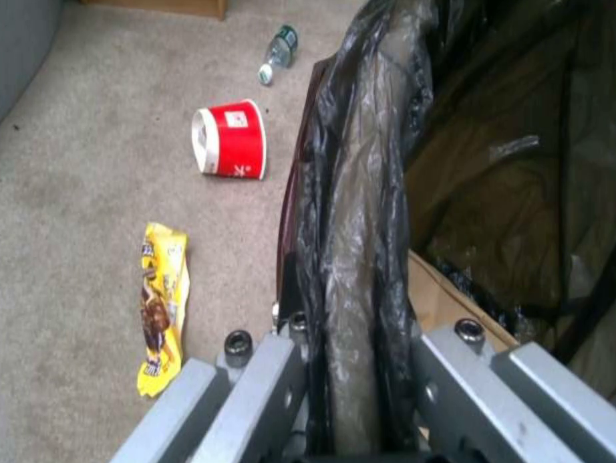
Q1. Can you tell how far the red cup is from the camera?
A1. About 578 millimetres.

Q2. what is distance of the spot at pixel (135,291) to the camera
A2. About 485 millimetres.

Q3. Locate a yellow wrapper and estimate the distance from the camera (millimeters).
A3. (161,302), 444 millimetres

